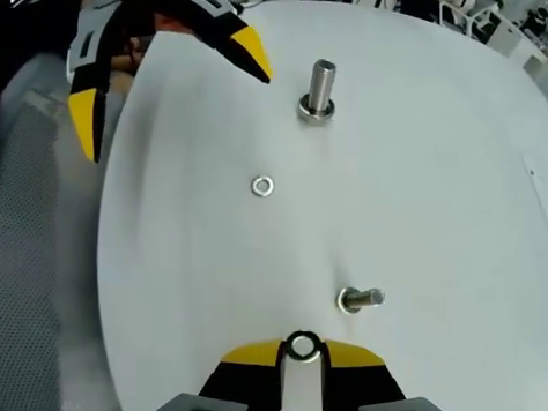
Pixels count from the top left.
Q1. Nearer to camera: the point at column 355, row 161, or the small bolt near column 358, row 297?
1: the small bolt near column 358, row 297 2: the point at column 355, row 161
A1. 1: the small bolt near column 358, row 297

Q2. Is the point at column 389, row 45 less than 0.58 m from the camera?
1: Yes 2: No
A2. 1: Yes

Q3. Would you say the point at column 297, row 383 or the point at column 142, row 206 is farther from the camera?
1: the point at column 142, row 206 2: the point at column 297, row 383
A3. 1: the point at column 142, row 206

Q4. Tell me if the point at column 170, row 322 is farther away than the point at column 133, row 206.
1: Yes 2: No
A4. 2: No

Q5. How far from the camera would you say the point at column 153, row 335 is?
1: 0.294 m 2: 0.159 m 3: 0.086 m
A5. 2: 0.159 m

